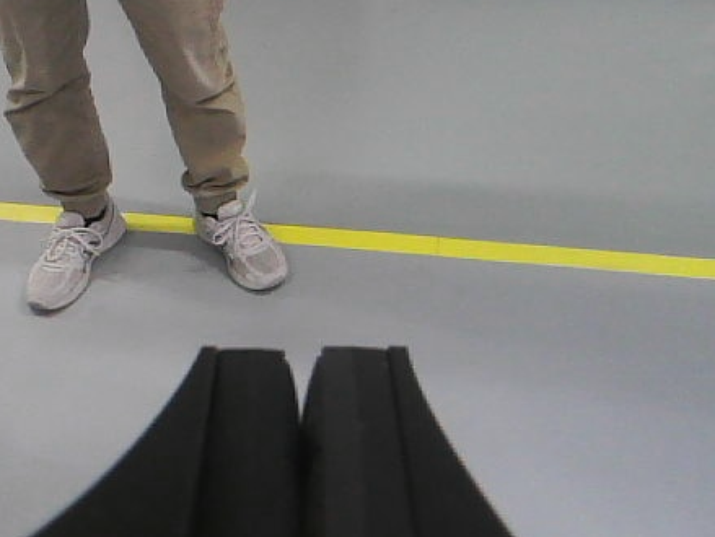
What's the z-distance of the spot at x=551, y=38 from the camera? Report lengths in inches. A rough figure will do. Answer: Around 86 inches.
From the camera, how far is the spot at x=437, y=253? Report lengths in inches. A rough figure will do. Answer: The depth is 60 inches.
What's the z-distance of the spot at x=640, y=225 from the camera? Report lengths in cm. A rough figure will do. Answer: 157 centimetres or so.
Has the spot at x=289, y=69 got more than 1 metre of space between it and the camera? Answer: yep
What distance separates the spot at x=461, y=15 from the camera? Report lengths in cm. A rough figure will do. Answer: About 233 centimetres from the camera.
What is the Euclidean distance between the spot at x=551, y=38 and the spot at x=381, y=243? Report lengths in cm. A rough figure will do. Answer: My estimate is 99 centimetres.
